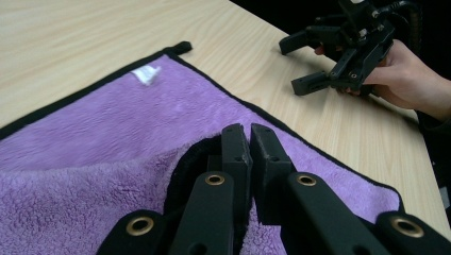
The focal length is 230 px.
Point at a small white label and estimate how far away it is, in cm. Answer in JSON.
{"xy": [146, 74], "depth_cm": 22.6}
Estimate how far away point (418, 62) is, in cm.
28.5
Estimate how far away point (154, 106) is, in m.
0.208
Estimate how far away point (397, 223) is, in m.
0.057
